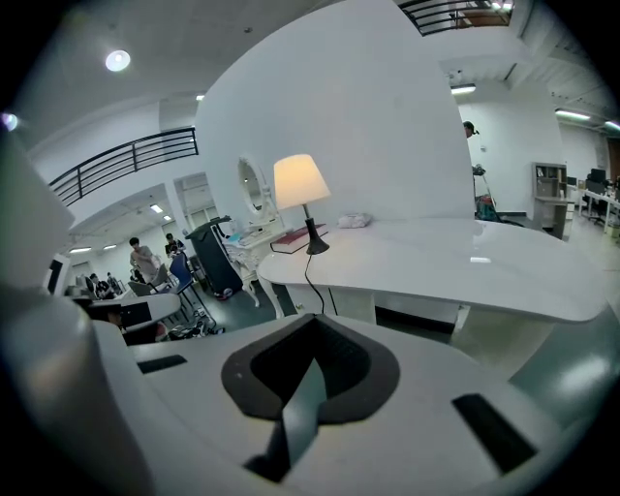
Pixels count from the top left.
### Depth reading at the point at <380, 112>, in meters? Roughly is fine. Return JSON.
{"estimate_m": 0.51}

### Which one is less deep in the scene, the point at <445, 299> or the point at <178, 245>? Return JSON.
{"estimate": "point at <445, 299>"}

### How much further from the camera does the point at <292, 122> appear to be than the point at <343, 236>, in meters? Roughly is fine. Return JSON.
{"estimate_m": 0.16}

